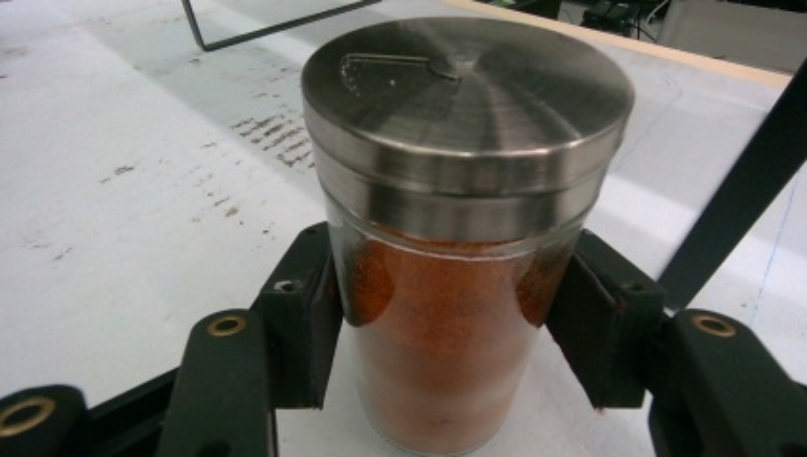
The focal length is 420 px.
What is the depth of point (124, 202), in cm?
19.5
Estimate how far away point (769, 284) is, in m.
0.158
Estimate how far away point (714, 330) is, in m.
0.063
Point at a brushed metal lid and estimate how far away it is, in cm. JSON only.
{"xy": [469, 109], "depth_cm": 4.5}
